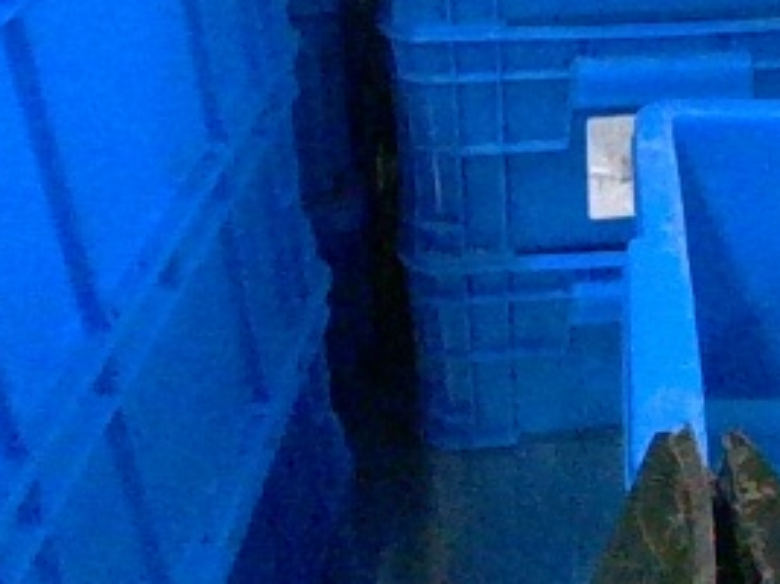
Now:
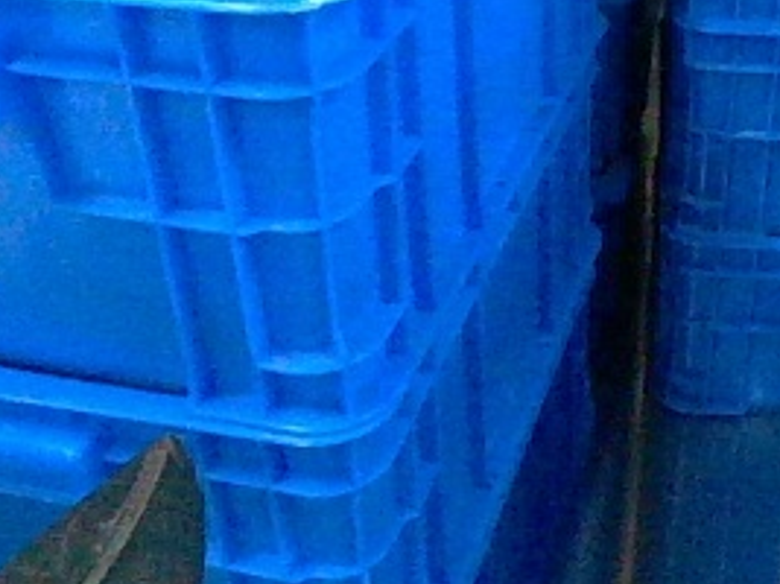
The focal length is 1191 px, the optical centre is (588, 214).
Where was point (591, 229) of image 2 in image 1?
[316, 266]
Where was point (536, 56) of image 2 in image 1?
[185, 100]
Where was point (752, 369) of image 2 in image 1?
[519, 396]
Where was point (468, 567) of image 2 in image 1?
out of view
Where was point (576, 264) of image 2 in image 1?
[297, 312]
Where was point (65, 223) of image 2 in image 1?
out of view
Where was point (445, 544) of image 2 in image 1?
out of view
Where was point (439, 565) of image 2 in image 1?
out of view
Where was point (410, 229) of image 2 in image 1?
out of view
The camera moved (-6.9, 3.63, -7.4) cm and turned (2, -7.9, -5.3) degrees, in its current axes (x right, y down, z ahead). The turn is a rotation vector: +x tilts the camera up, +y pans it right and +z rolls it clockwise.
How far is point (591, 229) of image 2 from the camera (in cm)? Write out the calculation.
Same point in image 1: (316, 266)
Lens distortion: small
Without the rotation = (316, 266) rotated by (-2, 7.9, 5.3) degrees = (479, 289)
Disparity in x = 479 − 591 = -112 px
Pixels from centre = 479 − 588 = -109 px
Depth = (focal length × move right − pixels from centre × move ahead) / disparity = (1191 × (-6.9) − (-109) × (-7.4)) / (-112) = (-8217.9 − 806.6) / (-112) = -9024.5 / (-112) = 80.6 cm
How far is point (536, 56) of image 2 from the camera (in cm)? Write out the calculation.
Same point in image 1: (185, 100)
Lens distortion: small
Without the rotation = (185, 100) rotated by (-2, 7.9, 5.3) degrees = (371, 117)
Disparity in x = 371 − 536 = -165 px
Pixels from centre = 371 − 588 = -217 px
Depth = (focal length × move right − pixels from centre × move ahead) / disparity = (1191 × (-6.9) − (-217) × (-7.4)) / (-165) = (-8217.9 − 1605.8) / (-165) = -9823.7 / (-165) = 59.5 cm
